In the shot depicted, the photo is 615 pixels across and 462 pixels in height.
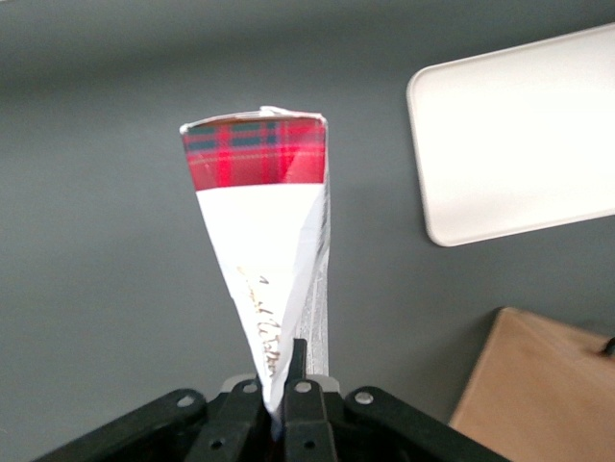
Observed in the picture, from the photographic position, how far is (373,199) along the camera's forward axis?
1.864 ft

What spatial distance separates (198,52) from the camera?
0.531 m

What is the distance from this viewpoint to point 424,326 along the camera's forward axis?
0.610 metres

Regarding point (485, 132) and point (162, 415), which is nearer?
point (162, 415)

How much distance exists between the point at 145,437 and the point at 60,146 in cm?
61.1

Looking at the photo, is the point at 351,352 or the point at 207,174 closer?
the point at 207,174

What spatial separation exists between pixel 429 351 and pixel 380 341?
0.276 feet

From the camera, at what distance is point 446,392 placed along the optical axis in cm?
63.4

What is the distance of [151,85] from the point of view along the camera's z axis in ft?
1.779

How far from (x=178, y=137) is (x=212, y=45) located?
0.457 feet

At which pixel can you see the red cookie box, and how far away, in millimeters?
(270,261), 120 millimeters

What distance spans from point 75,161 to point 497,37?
644 millimetres

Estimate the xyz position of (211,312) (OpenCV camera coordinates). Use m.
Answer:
(-0.163, 0.126, 0.615)

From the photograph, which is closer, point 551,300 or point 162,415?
point 162,415

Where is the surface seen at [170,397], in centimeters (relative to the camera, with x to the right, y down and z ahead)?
(-4.1, 4.8, 11.0)

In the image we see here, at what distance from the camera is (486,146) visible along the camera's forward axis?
0.544 meters

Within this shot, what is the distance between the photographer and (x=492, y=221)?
0.567m

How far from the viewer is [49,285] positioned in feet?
2.012
